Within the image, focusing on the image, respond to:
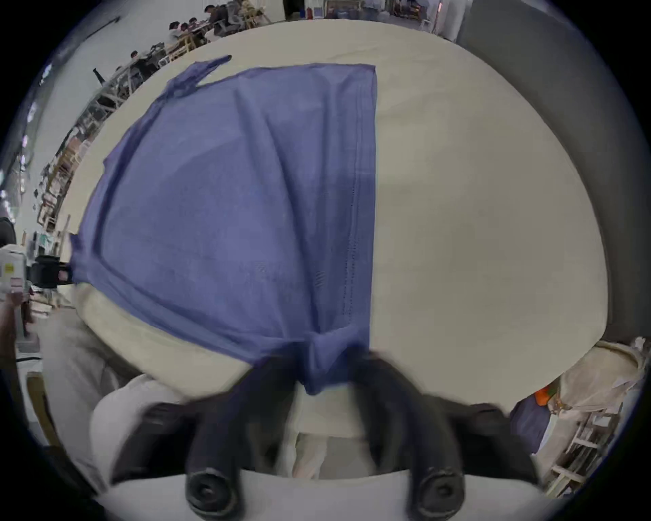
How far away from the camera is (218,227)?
189 millimetres

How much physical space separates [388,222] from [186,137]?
308 millimetres

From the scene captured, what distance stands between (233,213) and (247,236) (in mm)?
33

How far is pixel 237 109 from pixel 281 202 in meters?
0.189

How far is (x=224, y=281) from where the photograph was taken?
0.600 ft

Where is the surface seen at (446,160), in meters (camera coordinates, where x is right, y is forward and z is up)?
(0.119, 0.150, 0.098)

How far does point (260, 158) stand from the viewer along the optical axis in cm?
19.6

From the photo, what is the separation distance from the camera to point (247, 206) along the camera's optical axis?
0.189 m

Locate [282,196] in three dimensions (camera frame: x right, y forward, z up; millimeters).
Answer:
(-45, 189, 66)

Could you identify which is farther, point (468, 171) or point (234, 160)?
point (234, 160)

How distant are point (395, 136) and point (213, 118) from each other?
0.860ft

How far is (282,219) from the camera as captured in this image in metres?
0.185

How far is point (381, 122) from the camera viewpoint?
16.3 centimetres

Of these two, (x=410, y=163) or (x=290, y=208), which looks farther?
(x=290, y=208)

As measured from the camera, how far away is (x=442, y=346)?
0.125 metres

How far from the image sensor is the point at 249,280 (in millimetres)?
181

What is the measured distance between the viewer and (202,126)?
20.5 centimetres

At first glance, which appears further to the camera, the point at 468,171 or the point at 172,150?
the point at 172,150

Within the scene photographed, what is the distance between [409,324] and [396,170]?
0.417 feet

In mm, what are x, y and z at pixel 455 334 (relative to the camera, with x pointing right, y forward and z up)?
(105, 126, -60)

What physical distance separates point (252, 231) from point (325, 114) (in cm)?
17.4
